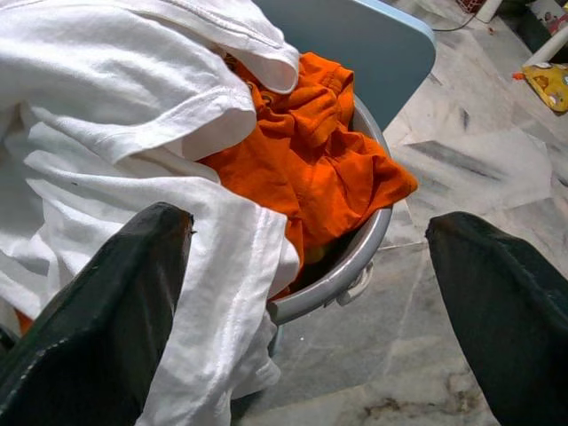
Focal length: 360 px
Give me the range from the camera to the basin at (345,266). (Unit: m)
About 0.272 m.
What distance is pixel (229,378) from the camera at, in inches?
That's 7.3 in.
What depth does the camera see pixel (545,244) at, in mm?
Maybe 1042 mm.
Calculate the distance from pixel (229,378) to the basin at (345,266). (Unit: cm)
About 12.3 cm apart.
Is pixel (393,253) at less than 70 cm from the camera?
No
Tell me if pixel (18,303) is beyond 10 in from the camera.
No
